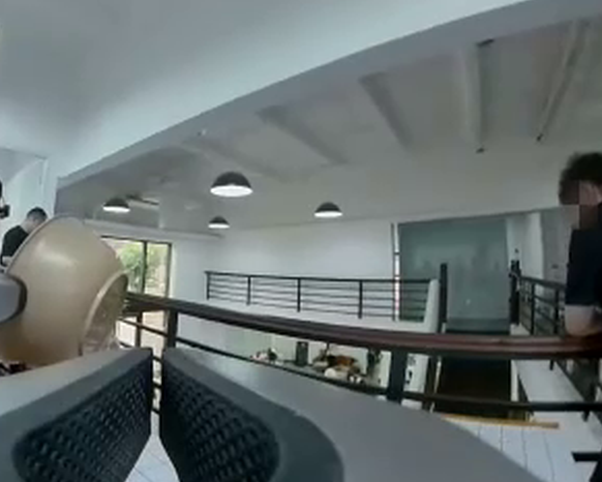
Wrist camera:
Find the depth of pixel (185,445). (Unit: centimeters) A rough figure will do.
9 cm
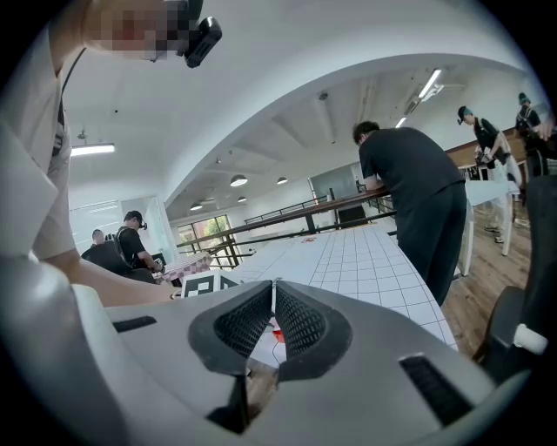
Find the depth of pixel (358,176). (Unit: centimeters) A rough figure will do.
524 cm
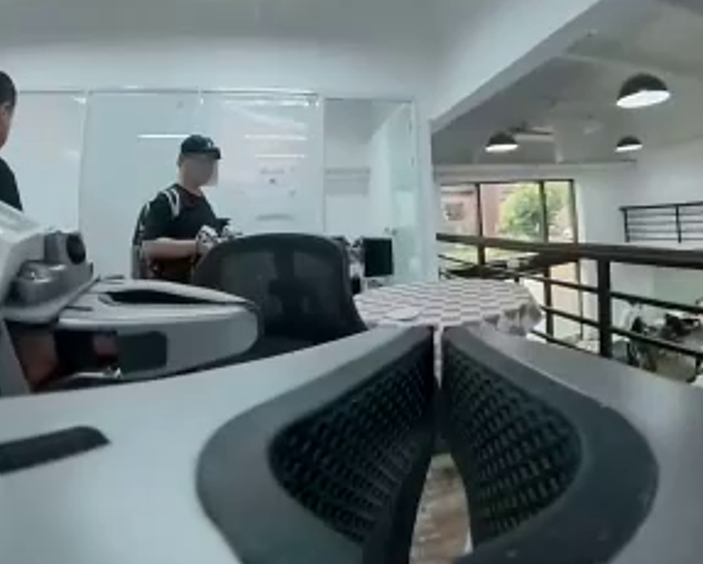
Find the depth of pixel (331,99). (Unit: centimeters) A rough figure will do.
325 cm
